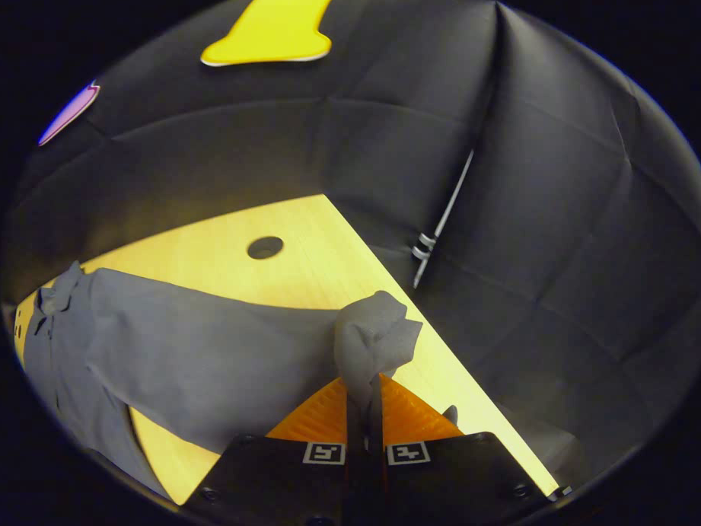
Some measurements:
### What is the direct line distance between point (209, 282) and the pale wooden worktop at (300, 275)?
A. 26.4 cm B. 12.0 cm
B

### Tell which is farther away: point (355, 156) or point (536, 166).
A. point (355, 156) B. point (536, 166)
A

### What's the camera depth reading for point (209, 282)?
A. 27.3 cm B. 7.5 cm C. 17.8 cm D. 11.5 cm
A

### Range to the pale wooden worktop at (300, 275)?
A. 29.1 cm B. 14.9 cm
A

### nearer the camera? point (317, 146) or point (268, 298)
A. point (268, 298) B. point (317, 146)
A

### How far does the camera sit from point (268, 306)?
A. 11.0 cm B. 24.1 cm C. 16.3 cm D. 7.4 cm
B

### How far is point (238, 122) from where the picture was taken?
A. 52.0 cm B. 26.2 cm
B

